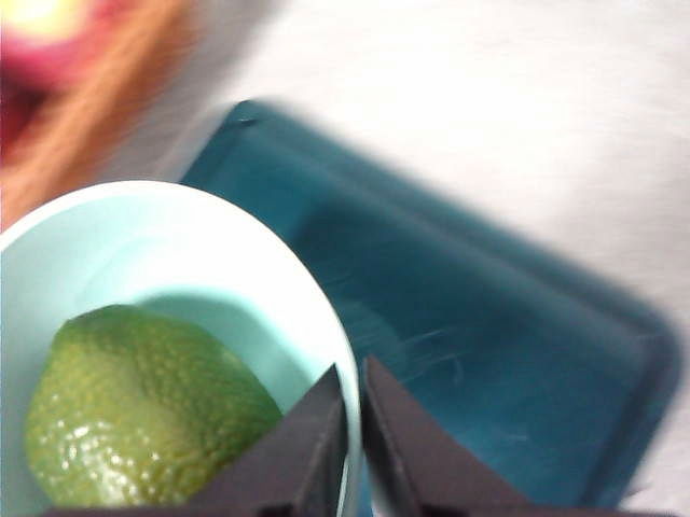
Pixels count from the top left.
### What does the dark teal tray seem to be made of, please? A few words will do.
Smooth, hard plastic

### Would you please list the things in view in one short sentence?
There is a bumpy green avocado in a pale aqua bowl, a dark teal tray, dark gripper fingers, and part of an orange-brown container with reddish items on a light grey surface.

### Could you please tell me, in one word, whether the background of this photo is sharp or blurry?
Blurry

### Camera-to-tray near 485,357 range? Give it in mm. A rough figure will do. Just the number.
229

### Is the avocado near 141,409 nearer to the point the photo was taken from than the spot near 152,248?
yes

